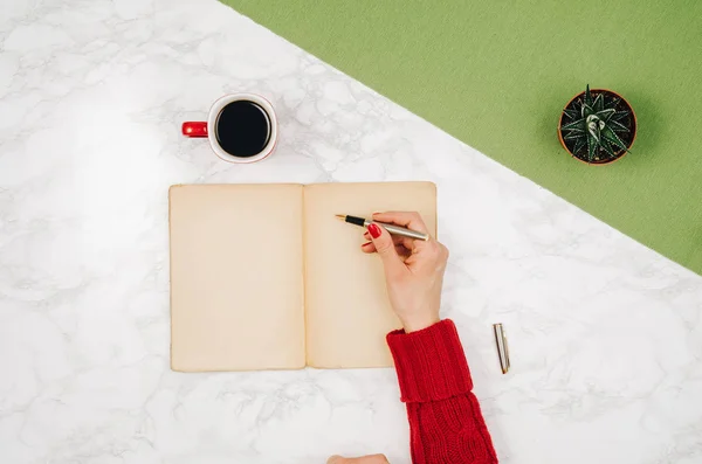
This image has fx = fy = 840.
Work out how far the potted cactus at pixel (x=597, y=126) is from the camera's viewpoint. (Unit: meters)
around 0.970 meters

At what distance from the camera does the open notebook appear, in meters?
around 1.001 meters

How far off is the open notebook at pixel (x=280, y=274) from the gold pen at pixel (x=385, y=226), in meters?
around 0.140 meters

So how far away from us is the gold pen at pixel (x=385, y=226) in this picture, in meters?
around 0.968 meters

